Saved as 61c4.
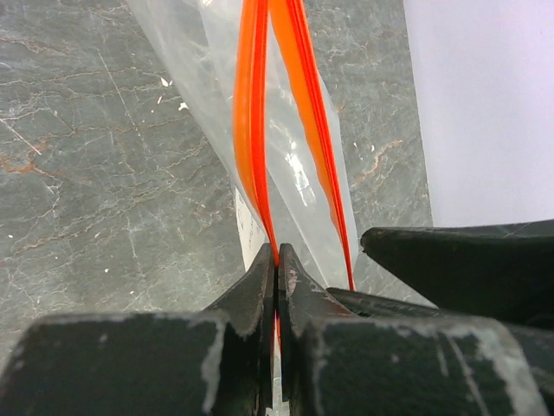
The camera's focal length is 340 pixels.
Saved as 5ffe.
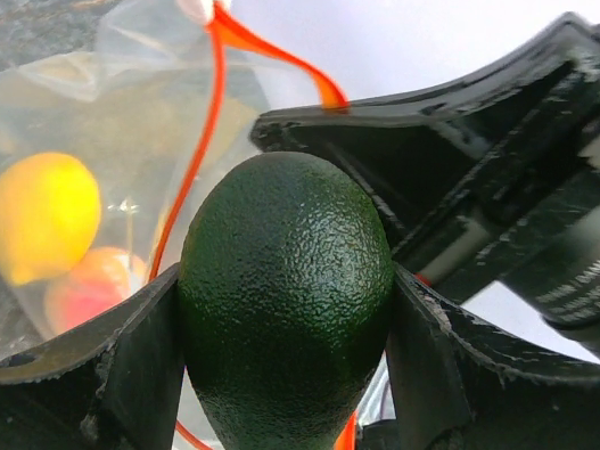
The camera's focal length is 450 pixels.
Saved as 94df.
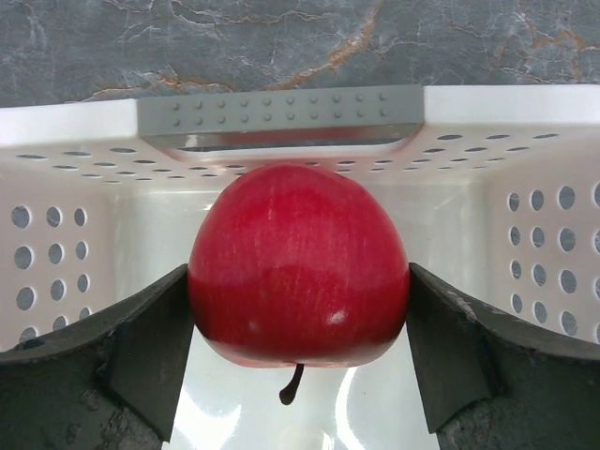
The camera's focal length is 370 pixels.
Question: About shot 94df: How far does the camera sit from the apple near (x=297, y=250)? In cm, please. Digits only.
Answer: 10

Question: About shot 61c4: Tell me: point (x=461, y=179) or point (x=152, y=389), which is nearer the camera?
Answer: point (x=152, y=389)

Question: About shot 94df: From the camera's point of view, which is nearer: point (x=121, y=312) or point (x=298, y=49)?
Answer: point (x=121, y=312)

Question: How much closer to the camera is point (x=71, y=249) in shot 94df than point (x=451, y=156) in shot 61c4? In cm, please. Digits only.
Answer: 49

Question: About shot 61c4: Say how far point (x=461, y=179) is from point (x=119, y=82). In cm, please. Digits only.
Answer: 60

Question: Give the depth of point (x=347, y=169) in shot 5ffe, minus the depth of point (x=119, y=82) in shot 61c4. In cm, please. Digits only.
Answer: -10

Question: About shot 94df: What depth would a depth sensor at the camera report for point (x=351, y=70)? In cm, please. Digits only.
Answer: 18

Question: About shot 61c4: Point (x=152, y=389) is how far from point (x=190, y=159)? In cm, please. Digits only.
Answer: 29

